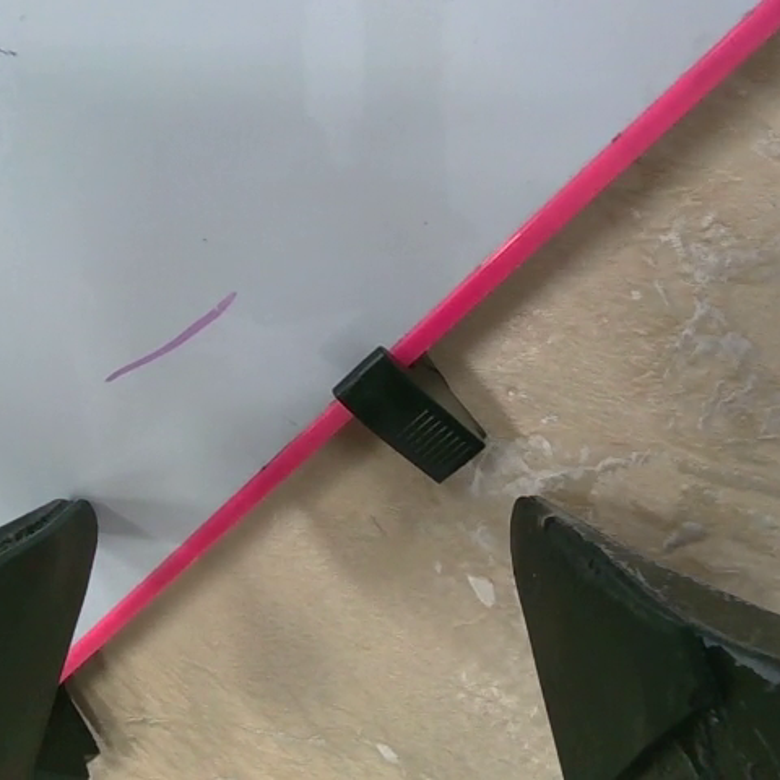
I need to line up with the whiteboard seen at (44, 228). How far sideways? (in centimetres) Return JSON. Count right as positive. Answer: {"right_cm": -3.8}
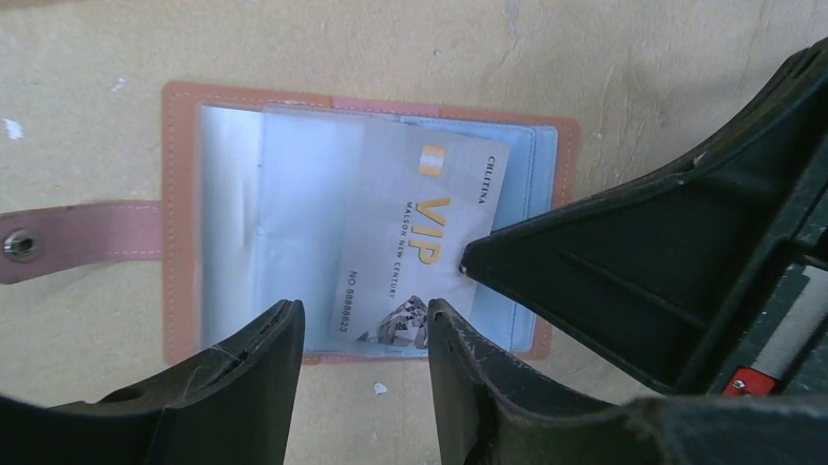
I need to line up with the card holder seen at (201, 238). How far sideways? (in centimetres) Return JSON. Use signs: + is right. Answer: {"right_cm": -6.2}
